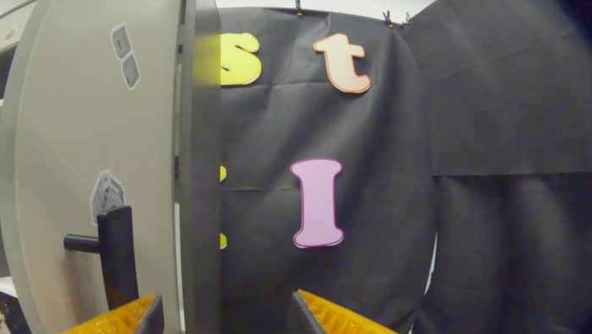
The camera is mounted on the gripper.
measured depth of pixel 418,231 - 0.922 m
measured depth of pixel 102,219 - 0.094 m
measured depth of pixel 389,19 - 1.006 m
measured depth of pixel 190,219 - 0.317 m
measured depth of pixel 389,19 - 1.006 m
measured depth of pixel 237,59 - 0.898 m
